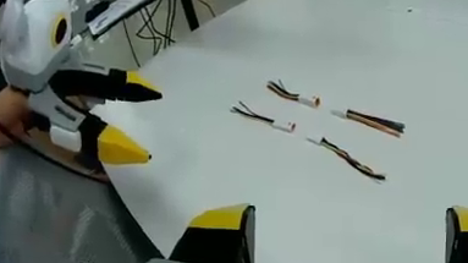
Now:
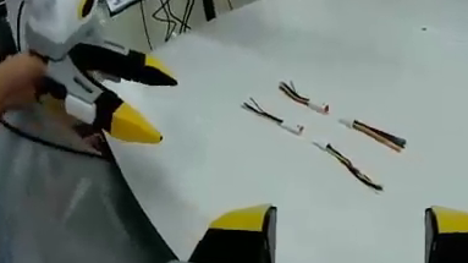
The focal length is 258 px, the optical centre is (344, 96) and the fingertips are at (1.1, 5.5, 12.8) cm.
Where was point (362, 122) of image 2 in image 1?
[356, 111]
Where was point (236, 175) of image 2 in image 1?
[230, 182]
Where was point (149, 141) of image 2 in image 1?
[138, 161]
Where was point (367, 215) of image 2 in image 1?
[369, 207]
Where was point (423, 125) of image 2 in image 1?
[419, 106]
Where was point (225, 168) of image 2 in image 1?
[218, 176]
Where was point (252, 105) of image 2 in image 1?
[241, 109]
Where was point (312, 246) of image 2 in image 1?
[314, 246]
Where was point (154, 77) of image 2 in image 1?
[138, 93]
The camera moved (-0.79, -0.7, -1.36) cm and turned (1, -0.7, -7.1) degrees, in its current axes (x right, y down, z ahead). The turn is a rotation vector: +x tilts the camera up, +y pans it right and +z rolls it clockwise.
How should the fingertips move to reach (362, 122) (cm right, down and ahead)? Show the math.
Same point in image 1: (356, 111)
Lens distortion: small
Without the rotation = (356, 111) rotated by (-1, 0.7, 7.1) degrees = (357, 117)
Shift in x = 357 - 362 = -5 px, too small to triangulate
Estimated depth ≈ 30.9 cm
Right of the camera = (x - centre x) · depth / focal length = (362 - 344) · 30.9 / 258 = 2.2 cm
Down from the camera = (y - centre y) · depth / focal length = (122 - 96) · 30.9 / 258 = 3.1 cm
From the fingertips = (right, down, depth) - fingertips = (2.2, 3.1, 30.9) - (1.1, 5.5, 12.8) = (1.1, -2.4, 18.1) cm
Between the fingers? no
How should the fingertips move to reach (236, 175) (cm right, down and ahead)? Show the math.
Same point in image 1: (230, 182)
Lens distortion: too large to triangulate
Estimated depth ≈ 24.5 cm
Right of the camera ≈ -11.4 cm
Down from the camera ≈ 8.3 cm
From the fingertips = (right, down, depth) - fingertips = (-11.4, 8.3, 24.5) - (1.1, 5.5, 12.8) = (-12.5, 2.8, 11.7) cm
Between the fingers? no
